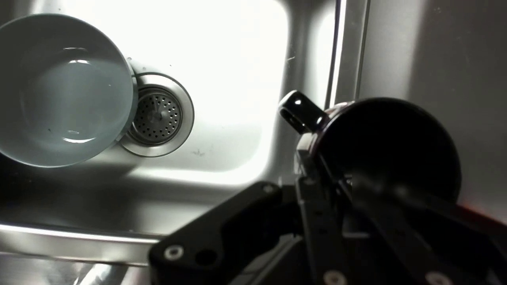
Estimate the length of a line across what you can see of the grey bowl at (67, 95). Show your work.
Real size ~ 17.7 cm
Opposite edges: (68, 16), (68, 165)
Apparent size = 165 - 16 = 149 px
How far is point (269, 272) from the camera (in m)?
0.082
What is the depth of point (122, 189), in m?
0.409
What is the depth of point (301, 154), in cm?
16.0
